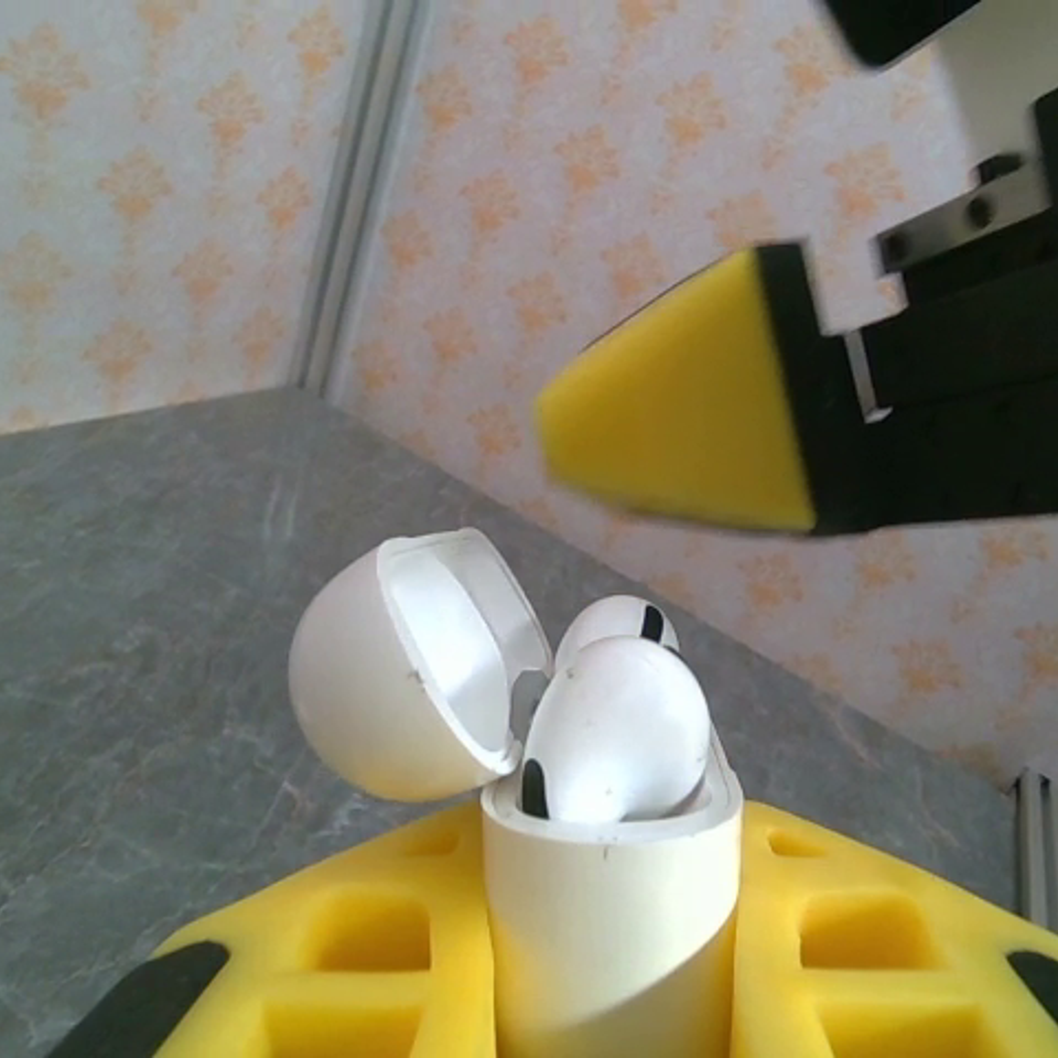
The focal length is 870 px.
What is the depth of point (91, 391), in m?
0.653
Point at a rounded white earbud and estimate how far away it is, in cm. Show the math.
Pixel: (620, 728)
Edges: (530, 730), (710, 730)
Span in pixels = 710 − 530 = 180 px
Real span ≈ 1.5 cm
Distance = focal length × real span / span in pixels = 870 × 1.5 / 180 = 7.2 cm
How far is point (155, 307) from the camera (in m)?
0.668
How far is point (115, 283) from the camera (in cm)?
62.8
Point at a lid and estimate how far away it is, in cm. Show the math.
Pixel: (415, 644)
Edges: (362, 559), (476, 785)
Span in pixels = √((476 − 362)² + (785 − 559)²) = 253 px
Real span ≈ 1.9 cm
Distance = focal length × real span / span in pixels = 870 × 1.9 / 253 = 6.5 cm
